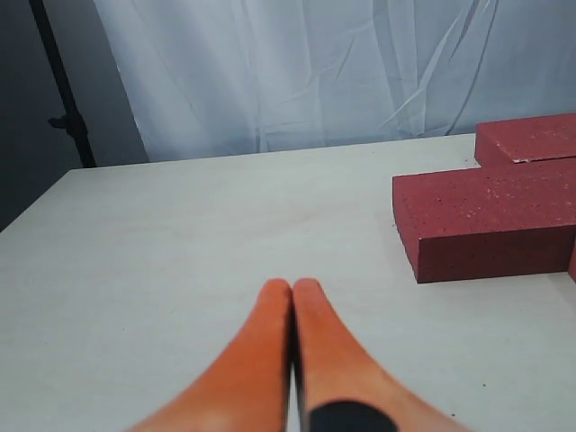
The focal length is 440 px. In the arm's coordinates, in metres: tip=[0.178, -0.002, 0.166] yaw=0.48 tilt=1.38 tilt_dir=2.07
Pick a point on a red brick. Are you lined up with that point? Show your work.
Red brick: at (490, 221)
Spot straight below the gripper: below the picture
Offset right in the picture: about 0.164 m
Offset up in the picture: about 0.236 m
Picture right, in the arm's axes = (cos(yaw), sin(yaw)) = (cos(0.48), sin(0.48)) = (0.887, 0.462)
Picture up, in the arm's axes = (-sin(yaw), cos(yaw)) = (-0.462, 0.887)
Move = offset right * picture right + offset up * picture up = 0.164 * (0.887, 0.462) + 0.236 * (-0.462, 0.887) = (0.036, 0.285) m
New position = tip + move = (0.178, -0.002) + (0.036, 0.285) = (0.214, 0.283) m
Distance to move = sqrt(0.036^2 + 0.285^2) = 0.287 m
Lined up (within 0.02 m)? 0.287 >= 0.02, so no
